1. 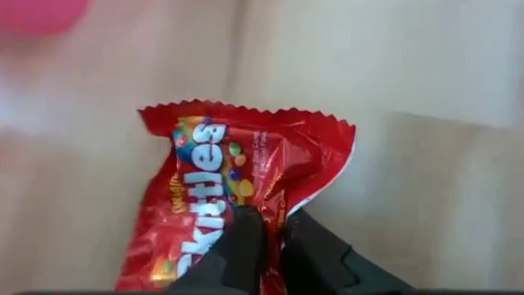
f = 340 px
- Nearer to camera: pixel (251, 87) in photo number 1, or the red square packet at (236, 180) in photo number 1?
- The red square packet at (236, 180) in photo number 1.
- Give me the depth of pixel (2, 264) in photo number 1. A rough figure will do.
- 12 centimeters.
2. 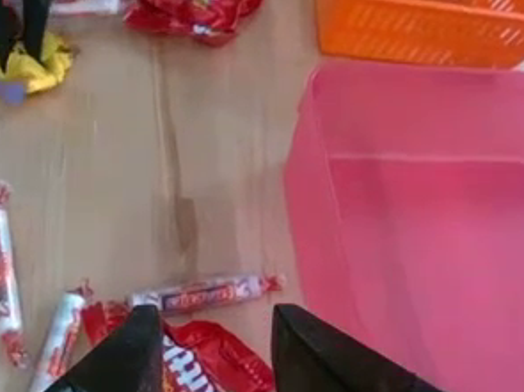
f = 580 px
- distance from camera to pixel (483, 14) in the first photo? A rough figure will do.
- 13 centimeters.
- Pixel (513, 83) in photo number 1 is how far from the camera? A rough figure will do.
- 12 centimeters.
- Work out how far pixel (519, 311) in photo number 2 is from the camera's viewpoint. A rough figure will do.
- 32 centimeters.
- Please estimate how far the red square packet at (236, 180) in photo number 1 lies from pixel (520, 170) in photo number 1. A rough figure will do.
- 10 centimeters.
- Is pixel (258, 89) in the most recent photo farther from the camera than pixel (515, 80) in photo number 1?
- Yes.
